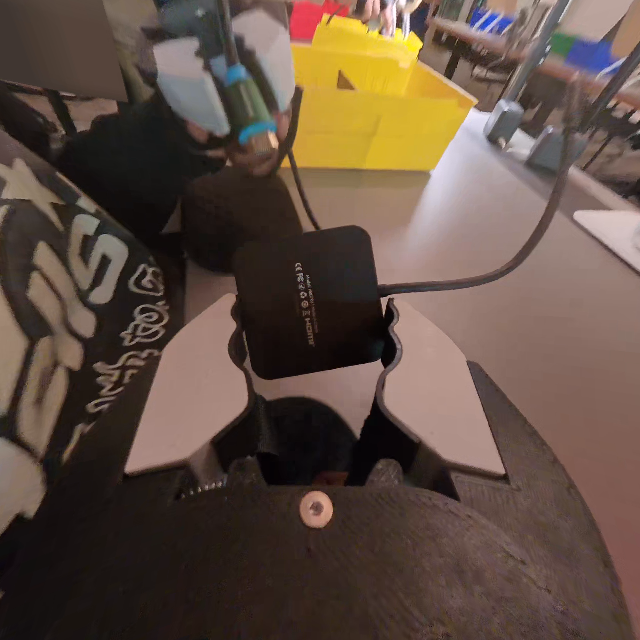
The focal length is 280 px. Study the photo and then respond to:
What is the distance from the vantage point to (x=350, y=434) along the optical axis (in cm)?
18.7

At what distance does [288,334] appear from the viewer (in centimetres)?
12.0

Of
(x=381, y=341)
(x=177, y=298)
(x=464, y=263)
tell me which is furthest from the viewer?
(x=464, y=263)

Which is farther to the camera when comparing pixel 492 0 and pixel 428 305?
pixel 492 0

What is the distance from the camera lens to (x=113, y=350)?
196 millimetres

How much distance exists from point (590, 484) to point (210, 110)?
33.2 centimetres

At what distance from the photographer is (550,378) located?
0.255 meters

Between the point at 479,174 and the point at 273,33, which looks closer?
the point at 273,33

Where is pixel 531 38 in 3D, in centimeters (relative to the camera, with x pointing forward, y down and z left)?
(231.1, -232.5, -174.3)

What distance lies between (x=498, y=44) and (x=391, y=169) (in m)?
2.347

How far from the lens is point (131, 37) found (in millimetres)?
539

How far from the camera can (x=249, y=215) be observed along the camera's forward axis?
0.305 meters

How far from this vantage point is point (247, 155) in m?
0.233

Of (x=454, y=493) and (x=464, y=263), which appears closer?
(x=454, y=493)

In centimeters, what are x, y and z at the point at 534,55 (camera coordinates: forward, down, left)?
(66.8, -63.1, -51.0)

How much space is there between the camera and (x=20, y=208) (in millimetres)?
168

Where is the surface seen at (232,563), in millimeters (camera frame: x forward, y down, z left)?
(44, 38, 14)

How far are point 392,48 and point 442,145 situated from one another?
507mm

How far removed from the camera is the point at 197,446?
64mm

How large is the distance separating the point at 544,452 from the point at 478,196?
1.633 feet

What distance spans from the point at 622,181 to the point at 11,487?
360.1cm

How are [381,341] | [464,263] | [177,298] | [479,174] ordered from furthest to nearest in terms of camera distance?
[479,174] > [464,263] > [177,298] > [381,341]

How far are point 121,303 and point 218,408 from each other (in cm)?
19.1
